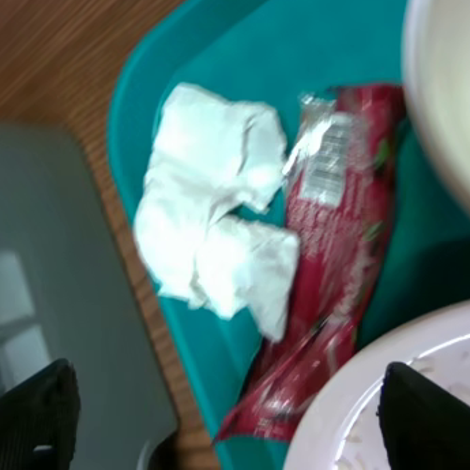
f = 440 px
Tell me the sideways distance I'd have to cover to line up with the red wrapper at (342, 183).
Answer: 3.9 cm right.
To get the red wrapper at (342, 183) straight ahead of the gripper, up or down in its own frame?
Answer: Up.
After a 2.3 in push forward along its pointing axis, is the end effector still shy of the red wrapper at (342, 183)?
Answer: yes
